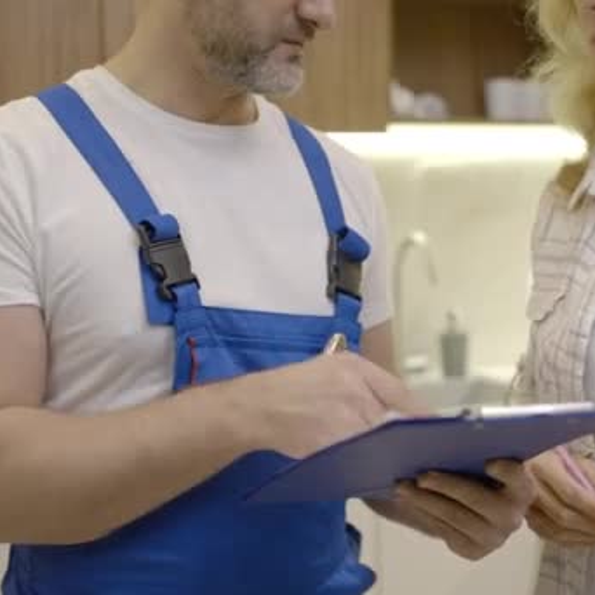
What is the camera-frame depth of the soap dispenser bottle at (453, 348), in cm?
325.6
